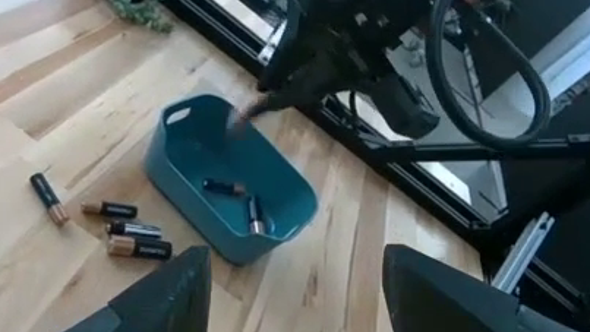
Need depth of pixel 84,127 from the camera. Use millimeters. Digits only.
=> 409
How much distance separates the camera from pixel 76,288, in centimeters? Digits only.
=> 31.0
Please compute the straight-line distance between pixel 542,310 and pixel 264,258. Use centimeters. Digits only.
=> 55.3
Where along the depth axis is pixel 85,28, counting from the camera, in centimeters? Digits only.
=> 50.0
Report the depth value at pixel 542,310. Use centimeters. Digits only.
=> 77.1
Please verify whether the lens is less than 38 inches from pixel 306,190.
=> yes
